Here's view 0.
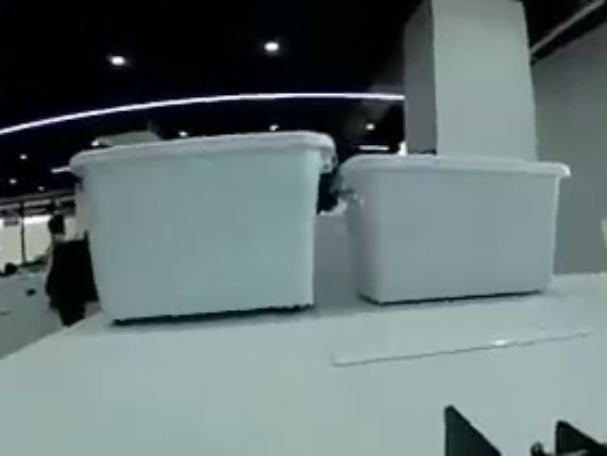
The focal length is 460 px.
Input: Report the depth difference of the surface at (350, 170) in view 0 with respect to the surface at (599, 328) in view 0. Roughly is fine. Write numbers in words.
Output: thirty-one centimetres
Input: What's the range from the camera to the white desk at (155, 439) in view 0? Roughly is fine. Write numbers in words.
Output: twenty-six centimetres
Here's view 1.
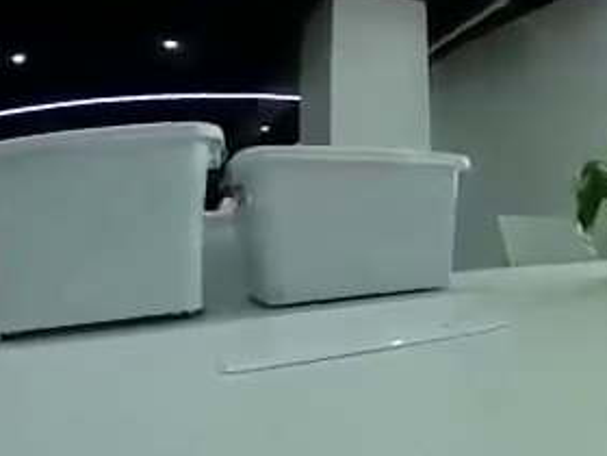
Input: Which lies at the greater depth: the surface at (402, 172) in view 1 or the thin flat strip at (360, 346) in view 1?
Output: the surface at (402, 172) in view 1
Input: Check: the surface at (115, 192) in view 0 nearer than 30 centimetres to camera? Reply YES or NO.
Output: NO
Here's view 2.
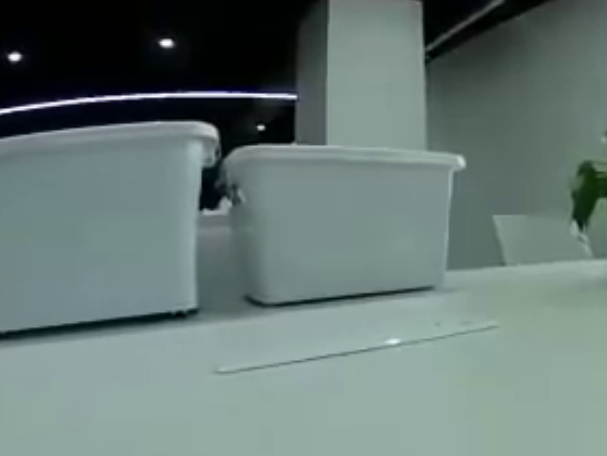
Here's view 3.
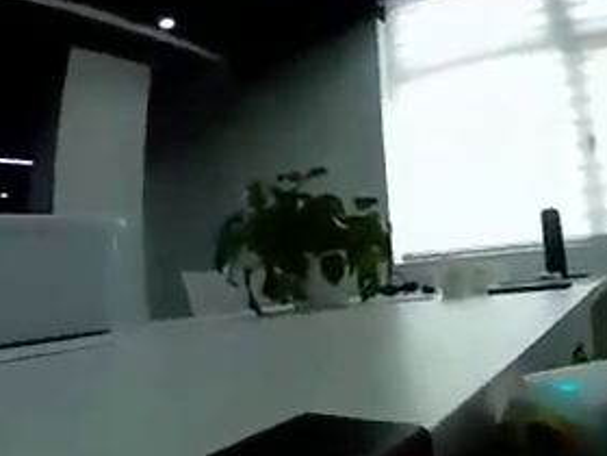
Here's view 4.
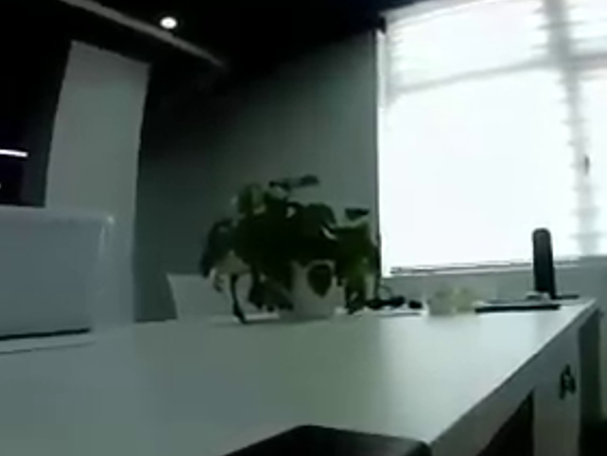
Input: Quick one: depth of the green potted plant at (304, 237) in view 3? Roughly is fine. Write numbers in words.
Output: one hundred one centimetres
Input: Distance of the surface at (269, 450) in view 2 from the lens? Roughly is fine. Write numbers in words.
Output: twenty-two centimetres
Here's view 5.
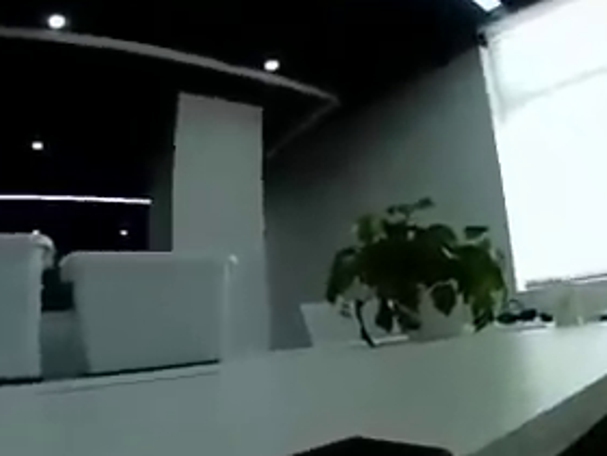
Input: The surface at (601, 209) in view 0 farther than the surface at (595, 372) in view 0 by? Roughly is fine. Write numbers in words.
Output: two hundred eighty centimetres
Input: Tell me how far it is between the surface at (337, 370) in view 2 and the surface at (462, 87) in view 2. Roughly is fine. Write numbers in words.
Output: four hundred seven centimetres
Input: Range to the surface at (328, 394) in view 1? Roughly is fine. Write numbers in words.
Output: thirty centimetres
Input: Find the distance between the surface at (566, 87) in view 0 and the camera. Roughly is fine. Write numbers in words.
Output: three hundred fifty-seven centimetres
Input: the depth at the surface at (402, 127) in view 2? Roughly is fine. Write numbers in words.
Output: three hundred six centimetres
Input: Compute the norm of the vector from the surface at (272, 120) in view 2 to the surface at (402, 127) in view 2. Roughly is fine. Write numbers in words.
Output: three hundred ten centimetres
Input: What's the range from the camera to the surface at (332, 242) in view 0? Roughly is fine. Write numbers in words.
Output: eighty-two centimetres
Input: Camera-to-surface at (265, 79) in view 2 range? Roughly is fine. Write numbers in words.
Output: five hundred eighteen centimetres
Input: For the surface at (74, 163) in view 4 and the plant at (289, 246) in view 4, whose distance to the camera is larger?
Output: the surface at (74, 163) in view 4
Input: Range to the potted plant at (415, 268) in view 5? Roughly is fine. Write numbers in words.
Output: ninety-eight centimetres
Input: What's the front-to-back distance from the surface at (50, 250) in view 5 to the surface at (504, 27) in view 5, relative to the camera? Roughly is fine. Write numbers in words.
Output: one hundred seventy-nine centimetres
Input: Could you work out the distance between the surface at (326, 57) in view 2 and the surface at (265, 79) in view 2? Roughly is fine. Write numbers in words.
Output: two hundred thirty-eight centimetres
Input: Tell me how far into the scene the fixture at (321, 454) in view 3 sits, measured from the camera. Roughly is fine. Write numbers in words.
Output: eleven centimetres
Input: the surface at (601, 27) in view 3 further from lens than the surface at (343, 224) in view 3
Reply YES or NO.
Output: YES
